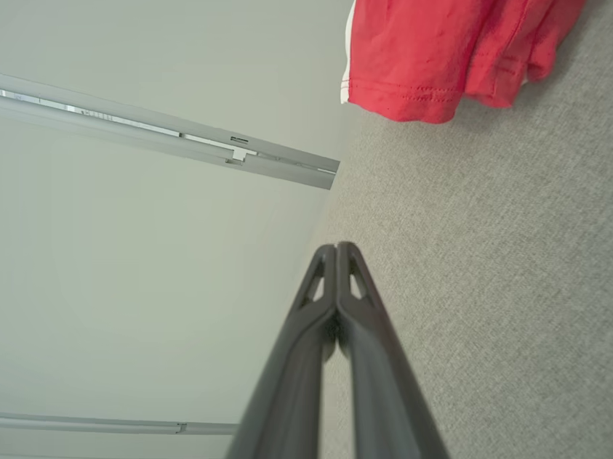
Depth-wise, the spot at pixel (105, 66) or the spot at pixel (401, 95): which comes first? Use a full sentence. Depth-wise, of the spot at pixel (105, 66) and the spot at pixel (401, 95), the nearer is the spot at pixel (401, 95).
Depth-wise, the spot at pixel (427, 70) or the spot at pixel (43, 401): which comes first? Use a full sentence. Depth-wise, of the spot at pixel (427, 70) and the spot at pixel (43, 401), the nearer is the spot at pixel (427, 70).
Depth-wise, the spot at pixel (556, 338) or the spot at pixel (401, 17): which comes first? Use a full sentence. Depth-wise, of the spot at pixel (556, 338) and the spot at pixel (401, 17), the nearer is the spot at pixel (556, 338).
